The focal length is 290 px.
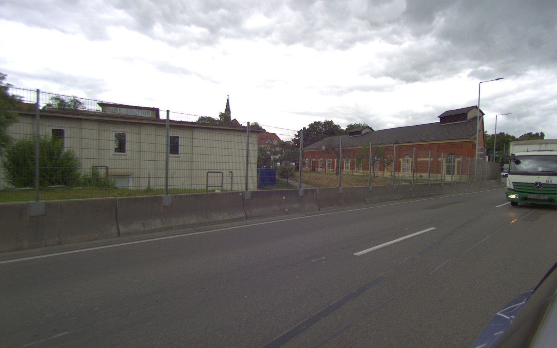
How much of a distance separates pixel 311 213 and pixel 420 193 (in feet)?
35.1

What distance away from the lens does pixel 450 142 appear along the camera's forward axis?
34957mm

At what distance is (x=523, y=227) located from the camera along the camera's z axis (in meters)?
7.90

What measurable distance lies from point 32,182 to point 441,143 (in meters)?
39.4

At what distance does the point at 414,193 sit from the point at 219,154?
14.4 meters

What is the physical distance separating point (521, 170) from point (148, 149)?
22.1 metres

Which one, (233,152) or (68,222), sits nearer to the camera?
(68,222)

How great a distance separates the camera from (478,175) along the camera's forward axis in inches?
1084

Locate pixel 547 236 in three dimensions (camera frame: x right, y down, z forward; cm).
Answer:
(645, 150, 681)

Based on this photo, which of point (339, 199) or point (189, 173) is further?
point (189, 173)

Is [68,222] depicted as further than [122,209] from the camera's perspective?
No

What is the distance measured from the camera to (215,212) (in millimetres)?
8092

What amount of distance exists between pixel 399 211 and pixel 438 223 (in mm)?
2566

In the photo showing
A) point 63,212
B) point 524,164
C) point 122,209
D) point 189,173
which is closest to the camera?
point 63,212

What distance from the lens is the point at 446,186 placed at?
68.8 feet

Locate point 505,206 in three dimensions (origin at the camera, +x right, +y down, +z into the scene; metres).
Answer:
(10.28, 1.53, 12.83)

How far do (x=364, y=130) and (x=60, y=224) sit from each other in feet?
192

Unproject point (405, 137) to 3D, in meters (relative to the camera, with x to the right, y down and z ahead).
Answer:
(19.08, -4.61, 41.94)

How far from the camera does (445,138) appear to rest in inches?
1387

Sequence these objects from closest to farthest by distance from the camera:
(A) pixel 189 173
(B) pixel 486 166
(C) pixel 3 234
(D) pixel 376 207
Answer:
(C) pixel 3 234 < (D) pixel 376 207 < (A) pixel 189 173 < (B) pixel 486 166

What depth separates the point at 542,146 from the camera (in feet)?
45.0

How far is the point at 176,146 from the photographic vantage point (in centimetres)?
2211

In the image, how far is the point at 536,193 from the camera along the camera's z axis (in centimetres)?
1248
